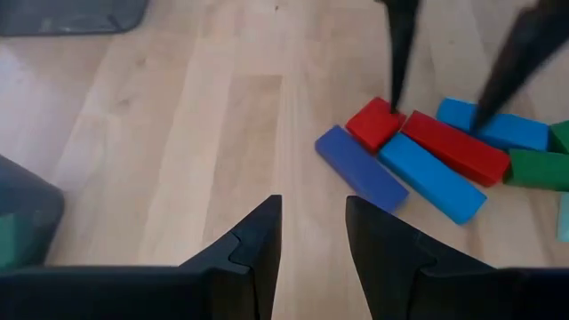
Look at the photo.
- Robot, how far are your fingertips from the small teal block located at (437,182)? In centimetres, please.
- 13.5 centimetres
- can u tell if the blue block located at (368,178) is left or right of gripper
- right
- Is the fingertip distance to the red block located at (476,160) shorter than 9 centimetres?
- no
- how much left or right till im lined up with the green block located at (540,168)
In centimetres, please.
- 16.9 centimetres to the right
- Robot self-check: advance 20 centimetres in gripper direction; still short of the blue block located at (368,178)?
- no
- How far forward must the end effector still travel before its fingertips draw even with the green block located at (540,168)? In centimetres, please.
- 9.3 centimetres
